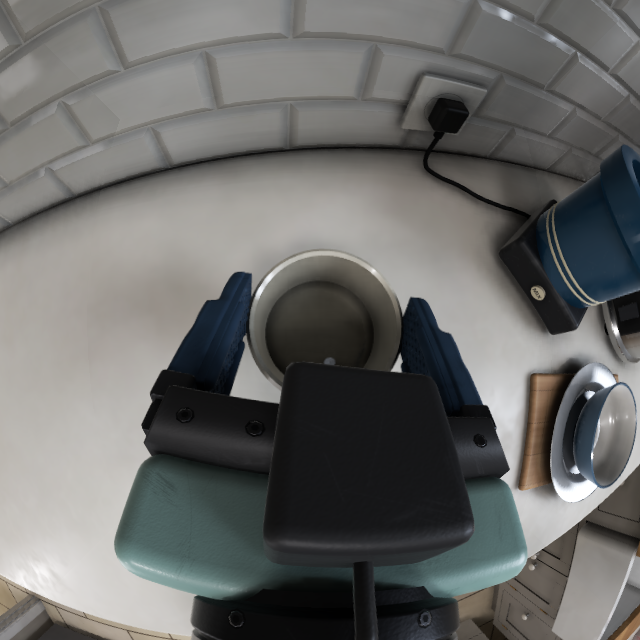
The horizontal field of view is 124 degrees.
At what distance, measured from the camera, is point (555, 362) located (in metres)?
0.307

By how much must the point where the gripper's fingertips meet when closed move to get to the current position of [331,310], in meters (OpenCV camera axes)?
(0.003, 0.001, 0.034)

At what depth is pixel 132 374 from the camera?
0.849 feet

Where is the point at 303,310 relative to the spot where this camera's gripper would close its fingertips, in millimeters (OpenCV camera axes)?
(-15, 1, 32)

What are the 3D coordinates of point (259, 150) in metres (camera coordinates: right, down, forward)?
(-0.074, -0.206, 0.315)

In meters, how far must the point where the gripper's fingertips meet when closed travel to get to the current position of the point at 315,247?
0.159

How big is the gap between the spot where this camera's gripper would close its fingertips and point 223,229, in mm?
197

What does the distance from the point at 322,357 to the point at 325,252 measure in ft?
0.216

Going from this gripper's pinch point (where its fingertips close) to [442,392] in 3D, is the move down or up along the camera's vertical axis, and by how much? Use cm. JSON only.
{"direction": "down", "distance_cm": 3.4}

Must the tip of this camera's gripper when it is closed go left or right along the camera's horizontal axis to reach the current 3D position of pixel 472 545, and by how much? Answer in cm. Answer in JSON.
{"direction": "right", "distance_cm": 2.8}

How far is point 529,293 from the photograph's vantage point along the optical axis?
0.990 ft

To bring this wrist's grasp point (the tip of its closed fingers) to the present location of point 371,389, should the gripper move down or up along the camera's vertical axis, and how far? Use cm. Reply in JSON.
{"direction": "down", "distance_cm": 2.0}

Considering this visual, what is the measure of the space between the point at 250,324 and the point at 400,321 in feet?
0.260

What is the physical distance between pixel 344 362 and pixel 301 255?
2.87 inches

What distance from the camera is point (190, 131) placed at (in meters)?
0.254

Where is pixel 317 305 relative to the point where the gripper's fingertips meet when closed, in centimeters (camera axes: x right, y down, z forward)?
(-0.6, -0.2, 3.3)

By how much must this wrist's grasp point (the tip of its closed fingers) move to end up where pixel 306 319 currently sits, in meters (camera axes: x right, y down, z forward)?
(-0.013, 0.007, 0.031)

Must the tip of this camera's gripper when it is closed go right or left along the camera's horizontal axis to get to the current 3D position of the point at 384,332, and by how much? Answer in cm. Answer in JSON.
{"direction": "right", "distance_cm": 3.4}

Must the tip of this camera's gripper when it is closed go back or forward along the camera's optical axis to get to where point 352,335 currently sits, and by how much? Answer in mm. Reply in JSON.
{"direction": "forward", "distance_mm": 32}

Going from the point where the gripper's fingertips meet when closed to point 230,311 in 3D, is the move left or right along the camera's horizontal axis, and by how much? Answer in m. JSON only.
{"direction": "left", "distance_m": 0.042}
